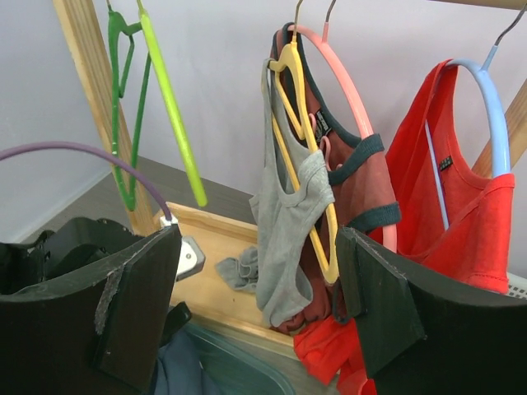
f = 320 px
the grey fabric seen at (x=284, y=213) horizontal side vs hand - right
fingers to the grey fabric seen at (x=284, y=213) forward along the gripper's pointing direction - 16.1 cm
